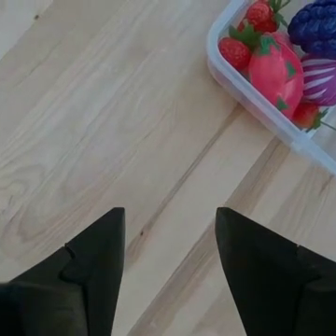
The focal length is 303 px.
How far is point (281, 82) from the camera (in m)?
0.237
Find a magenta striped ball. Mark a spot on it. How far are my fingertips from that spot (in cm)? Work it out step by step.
Where the fingertips would meet: pixel (173, 224), depth ≈ 11.0 cm
Magenta striped ball: pixel (331, 78), depth ≈ 24.9 cm
Ahead = object depth - fingertip depth = 24.9 - 11.0 = 13.9 cm
Right of the fingertips ≈ 14.5 cm
Down from the fingertips ≈ -9.6 cm
Distance = √(ahead² + right² + down²) = √(13.9² + 14.5² + (-9.6)²) = 22.3 cm
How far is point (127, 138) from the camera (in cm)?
27.0
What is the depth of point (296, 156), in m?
0.290
